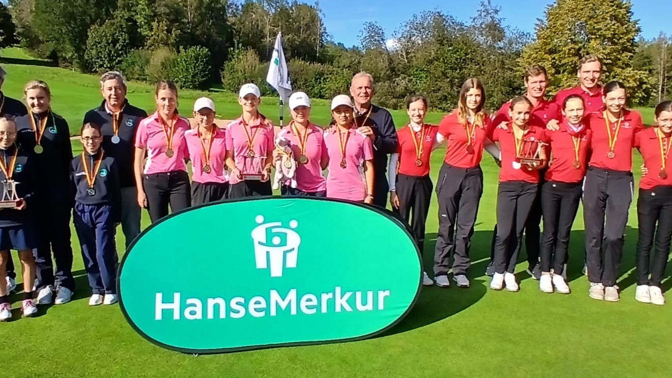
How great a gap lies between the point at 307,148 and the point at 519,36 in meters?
31.1

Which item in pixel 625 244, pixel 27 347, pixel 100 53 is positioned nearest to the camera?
pixel 27 347

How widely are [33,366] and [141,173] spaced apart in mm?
1792

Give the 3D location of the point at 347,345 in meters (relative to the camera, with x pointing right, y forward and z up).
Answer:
(0.08, 3.71, -1.05)

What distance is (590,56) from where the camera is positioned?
5346 mm

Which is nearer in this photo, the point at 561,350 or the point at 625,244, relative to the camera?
the point at 561,350

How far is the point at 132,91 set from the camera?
3020 cm

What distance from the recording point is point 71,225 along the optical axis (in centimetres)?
677

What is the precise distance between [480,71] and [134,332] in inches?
1135

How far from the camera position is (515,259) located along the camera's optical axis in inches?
200

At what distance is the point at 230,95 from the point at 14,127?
28.5 metres

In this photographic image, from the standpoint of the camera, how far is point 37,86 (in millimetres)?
4354

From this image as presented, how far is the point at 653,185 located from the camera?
189 inches

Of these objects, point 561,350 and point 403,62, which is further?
point 403,62

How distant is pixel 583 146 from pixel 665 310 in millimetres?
1489

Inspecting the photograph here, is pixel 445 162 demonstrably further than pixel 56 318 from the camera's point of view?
Yes

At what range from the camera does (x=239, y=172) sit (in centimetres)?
459

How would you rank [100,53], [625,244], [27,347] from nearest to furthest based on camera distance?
[27,347], [625,244], [100,53]

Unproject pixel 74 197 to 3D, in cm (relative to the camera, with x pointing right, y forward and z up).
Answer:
(-217, 445, -7)

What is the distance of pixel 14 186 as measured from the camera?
3.94 m

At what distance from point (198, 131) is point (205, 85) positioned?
3531 cm

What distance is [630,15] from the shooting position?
30.5 meters

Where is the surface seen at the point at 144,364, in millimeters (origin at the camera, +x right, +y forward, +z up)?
(-1189, 3341, -1086)
